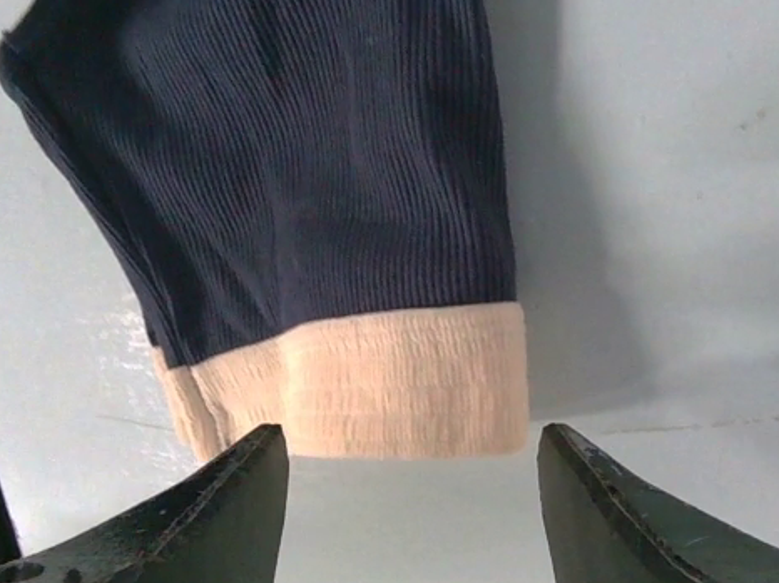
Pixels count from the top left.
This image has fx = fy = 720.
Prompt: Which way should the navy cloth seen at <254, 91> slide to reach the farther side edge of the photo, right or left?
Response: right

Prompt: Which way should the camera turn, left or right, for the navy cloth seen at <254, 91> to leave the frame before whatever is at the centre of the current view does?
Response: right

